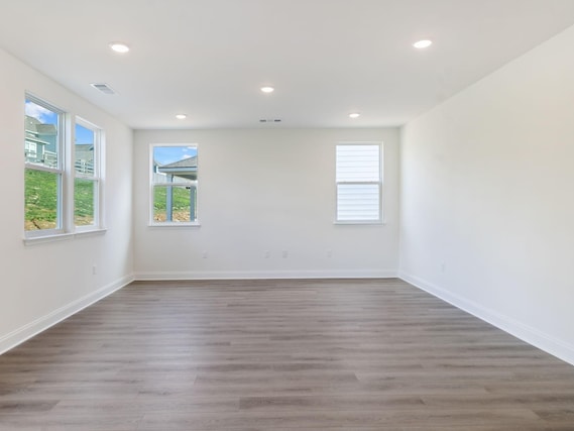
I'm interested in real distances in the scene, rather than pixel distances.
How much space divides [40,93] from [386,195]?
505 cm

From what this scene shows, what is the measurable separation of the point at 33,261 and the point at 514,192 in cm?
462

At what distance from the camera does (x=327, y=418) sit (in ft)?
6.56

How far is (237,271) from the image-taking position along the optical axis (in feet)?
19.5

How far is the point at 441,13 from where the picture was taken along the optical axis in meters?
2.45

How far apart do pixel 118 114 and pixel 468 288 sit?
16.7 feet

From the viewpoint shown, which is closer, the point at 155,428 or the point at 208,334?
the point at 155,428

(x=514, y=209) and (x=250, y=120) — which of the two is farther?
(x=250, y=120)

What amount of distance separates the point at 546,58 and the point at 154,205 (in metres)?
5.47

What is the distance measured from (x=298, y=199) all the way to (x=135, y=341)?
3.56 meters

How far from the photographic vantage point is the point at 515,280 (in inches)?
131

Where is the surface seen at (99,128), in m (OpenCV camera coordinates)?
(-2.56, -1.18, 4.63)

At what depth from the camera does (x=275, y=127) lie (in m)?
5.82

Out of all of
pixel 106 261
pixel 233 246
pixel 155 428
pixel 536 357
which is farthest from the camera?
pixel 233 246

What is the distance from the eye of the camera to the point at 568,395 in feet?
7.52

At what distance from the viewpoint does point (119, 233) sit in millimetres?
5270

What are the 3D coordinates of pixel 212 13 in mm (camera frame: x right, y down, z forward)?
(-519, -1398, 2379)

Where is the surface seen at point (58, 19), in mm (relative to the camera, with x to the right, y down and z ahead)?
(-1630, -1392, 2402)

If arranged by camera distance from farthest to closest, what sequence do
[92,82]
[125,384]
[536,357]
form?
[92,82] > [536,357] > [125,384]

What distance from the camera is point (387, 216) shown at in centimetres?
607

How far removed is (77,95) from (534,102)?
474 centimetres

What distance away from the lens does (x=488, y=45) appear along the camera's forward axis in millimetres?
2959

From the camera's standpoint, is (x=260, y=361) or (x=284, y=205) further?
(x=284, y=205)
